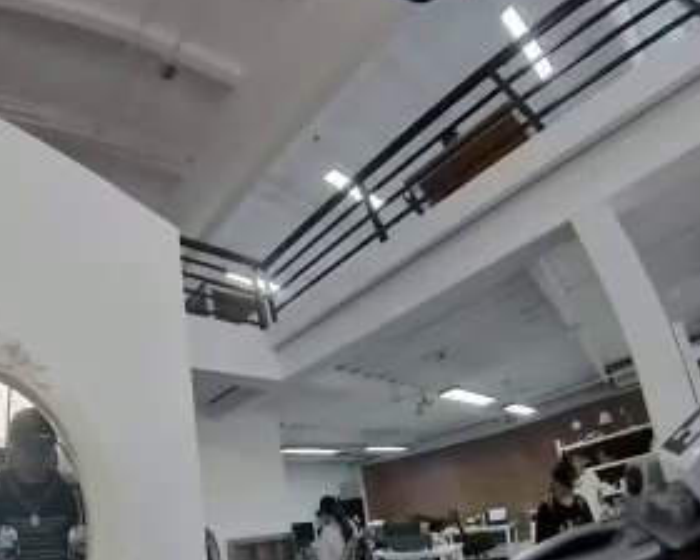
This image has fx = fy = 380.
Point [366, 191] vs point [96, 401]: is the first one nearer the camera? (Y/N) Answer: N
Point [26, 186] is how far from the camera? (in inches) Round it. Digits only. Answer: 28
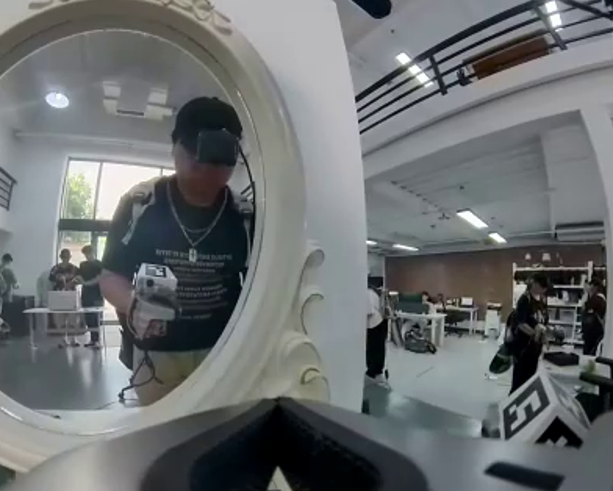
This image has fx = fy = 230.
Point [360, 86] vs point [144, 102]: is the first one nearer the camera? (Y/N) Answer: N
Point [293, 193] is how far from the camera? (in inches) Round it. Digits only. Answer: 13
